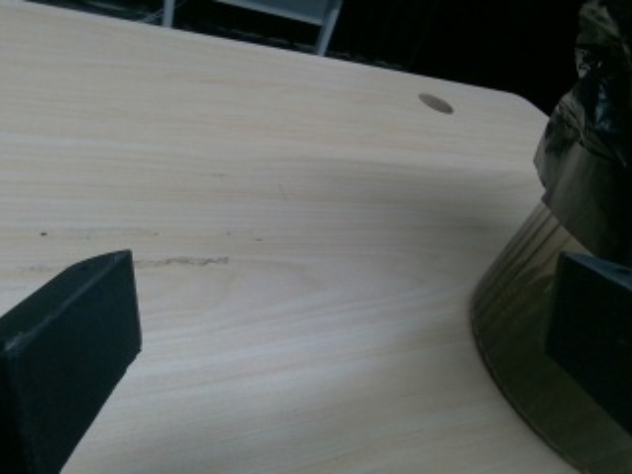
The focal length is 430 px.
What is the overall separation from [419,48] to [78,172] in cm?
149.9

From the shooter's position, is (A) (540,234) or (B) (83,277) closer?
(B) (83,277)

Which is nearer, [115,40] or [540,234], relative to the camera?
[540,234]

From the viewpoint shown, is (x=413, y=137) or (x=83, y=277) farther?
(x=413, y=137)

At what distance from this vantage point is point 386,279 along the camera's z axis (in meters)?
0.29

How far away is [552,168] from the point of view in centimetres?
21.7

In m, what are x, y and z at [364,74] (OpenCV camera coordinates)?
(0.063, -0.213, 0.562)

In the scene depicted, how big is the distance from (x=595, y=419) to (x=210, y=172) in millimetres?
271

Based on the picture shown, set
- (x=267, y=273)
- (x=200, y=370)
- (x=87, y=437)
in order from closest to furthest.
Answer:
(x=87, y=437)
(x=200, y=370)
(x=267, y=273)

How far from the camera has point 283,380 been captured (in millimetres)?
213

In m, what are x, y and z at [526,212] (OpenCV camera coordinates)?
(0.206, -0.024, 0.426)

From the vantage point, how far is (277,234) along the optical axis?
289 millimetres

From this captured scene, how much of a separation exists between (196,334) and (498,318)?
17.3cm

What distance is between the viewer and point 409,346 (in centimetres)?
25.6

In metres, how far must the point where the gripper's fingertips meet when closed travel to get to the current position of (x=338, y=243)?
0.19

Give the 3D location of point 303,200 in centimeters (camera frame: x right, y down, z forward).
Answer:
(-1.0, -2.8, 32.4)

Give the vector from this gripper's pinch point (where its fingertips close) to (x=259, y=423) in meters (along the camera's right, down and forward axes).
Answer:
(-0.032, 0.077, 0.080)

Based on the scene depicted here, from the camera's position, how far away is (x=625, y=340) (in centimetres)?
7.4

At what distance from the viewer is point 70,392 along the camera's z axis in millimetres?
67

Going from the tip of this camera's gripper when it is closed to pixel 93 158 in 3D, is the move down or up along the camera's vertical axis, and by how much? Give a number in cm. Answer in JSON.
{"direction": "up", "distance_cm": 6.0}

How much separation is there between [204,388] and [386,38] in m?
2.50

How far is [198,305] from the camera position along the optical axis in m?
0.23

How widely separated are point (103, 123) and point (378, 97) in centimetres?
32.2

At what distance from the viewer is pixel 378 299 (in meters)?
0.28

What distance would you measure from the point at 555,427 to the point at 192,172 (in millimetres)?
271

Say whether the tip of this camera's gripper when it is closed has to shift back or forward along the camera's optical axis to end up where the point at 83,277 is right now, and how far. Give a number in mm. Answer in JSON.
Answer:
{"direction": "back", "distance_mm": 40}

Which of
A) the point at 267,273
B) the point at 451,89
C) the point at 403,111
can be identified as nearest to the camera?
the point at 267,273
